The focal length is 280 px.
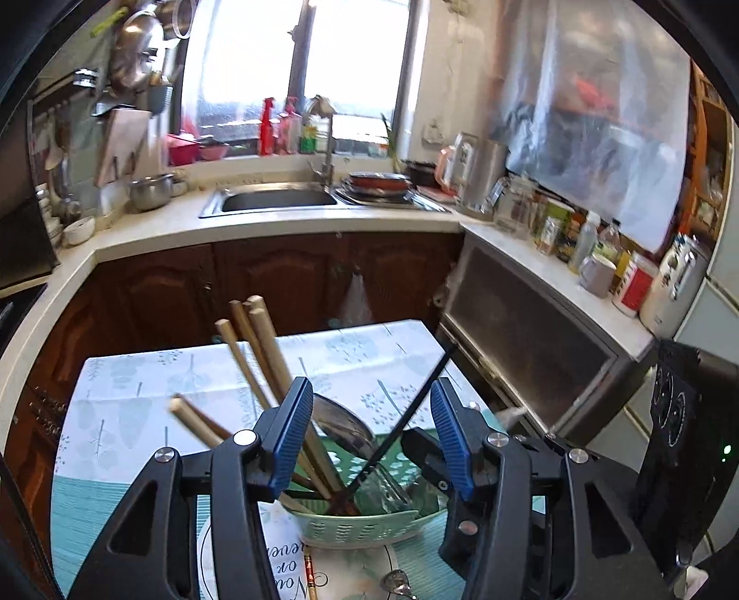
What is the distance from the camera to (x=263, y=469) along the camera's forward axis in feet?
0.233

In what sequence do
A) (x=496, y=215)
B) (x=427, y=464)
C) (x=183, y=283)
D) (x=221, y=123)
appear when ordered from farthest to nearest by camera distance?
(x=221, y=123) > (x=496, y=215) > (x=183, y=283) > (x=427, y=464)

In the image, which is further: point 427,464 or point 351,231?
point 351,231

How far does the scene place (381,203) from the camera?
3.087ft

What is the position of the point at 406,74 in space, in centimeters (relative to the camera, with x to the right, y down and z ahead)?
(21.4, -130.9, 113.6)

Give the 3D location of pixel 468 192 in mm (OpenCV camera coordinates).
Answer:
(382, -456, 960)

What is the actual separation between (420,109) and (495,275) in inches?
39.10

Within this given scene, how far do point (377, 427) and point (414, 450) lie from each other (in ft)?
0.904

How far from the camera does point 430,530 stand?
25.0cm

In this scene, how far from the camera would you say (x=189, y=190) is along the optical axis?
39.24 inches

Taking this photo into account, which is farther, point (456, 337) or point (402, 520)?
point (456, 337)

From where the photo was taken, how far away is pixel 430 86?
1.091 metres

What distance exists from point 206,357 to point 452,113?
1537 mm

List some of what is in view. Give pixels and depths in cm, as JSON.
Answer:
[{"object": "thin black stick", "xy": [415, 401], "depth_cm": 17.7}]

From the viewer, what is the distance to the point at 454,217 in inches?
36.83

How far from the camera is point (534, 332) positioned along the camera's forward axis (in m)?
0.684

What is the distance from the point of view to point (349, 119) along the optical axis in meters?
1.322

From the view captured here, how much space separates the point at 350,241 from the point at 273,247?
22.2 centimetres
